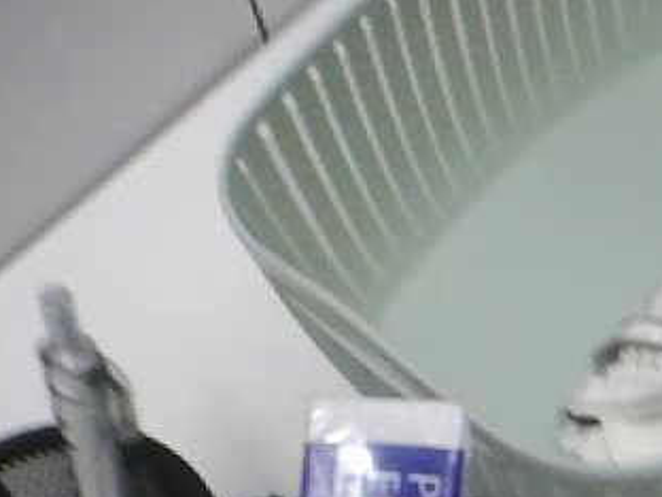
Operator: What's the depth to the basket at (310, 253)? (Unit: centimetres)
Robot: Around 30 cm
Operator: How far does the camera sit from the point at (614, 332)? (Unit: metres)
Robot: Around 0.31 m
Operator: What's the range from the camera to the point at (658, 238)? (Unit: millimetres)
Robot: Around 326 mm
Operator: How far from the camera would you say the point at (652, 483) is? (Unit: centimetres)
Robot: Around 19 cm
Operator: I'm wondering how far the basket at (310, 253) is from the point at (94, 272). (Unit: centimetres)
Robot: Around 11 cm
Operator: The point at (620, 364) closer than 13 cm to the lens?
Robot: Nope
